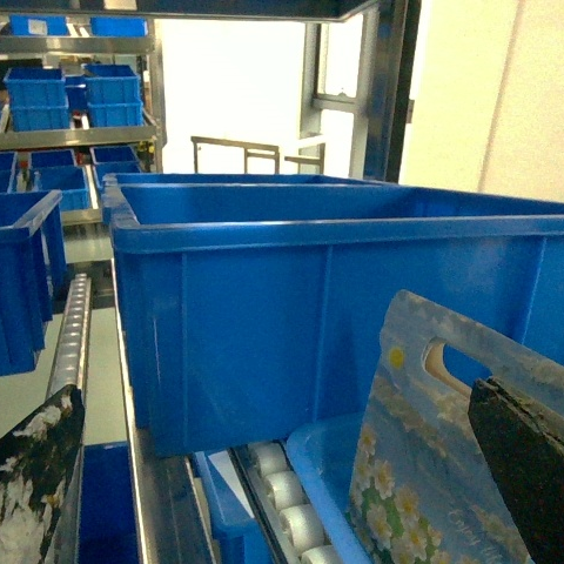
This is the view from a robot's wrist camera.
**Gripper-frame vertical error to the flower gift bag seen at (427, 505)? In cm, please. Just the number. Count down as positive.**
14.1

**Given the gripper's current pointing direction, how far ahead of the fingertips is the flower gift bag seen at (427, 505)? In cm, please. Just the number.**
7.3

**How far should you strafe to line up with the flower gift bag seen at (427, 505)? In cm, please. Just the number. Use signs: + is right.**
8.2

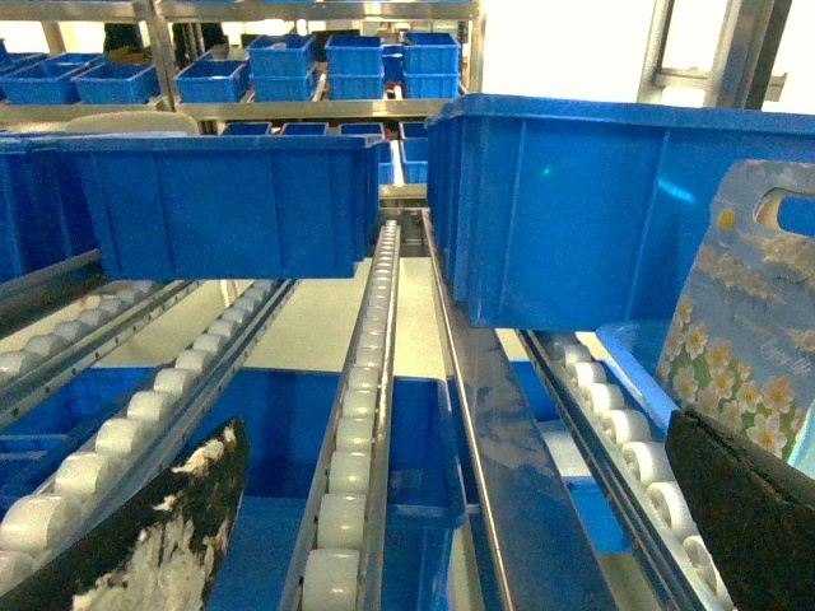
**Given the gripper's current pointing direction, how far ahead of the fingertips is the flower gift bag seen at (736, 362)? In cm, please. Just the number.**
14.1

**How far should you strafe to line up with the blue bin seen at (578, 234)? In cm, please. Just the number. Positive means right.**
10.8

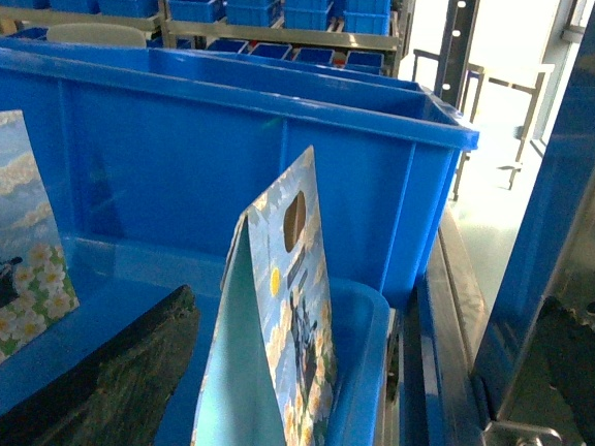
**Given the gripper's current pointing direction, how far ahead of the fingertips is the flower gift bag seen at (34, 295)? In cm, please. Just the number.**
14.2

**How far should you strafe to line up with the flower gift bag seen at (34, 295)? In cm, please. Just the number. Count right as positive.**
-22.5

